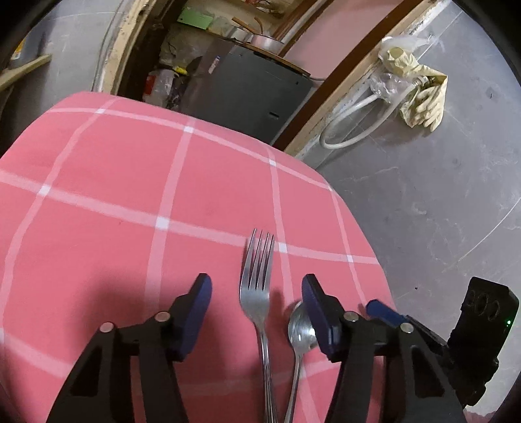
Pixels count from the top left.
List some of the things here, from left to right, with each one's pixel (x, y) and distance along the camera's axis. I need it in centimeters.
1. clear plastic bag: [158, 86], 97.9 cm
2. silver fork: [254, 288], 13.6 cm
3. silver spoon: [302, 337], 12.7 cm
4. white hose: [322, 137], 57.9 cm
5. clear plastic bag: [389, 87], 39.5 cm

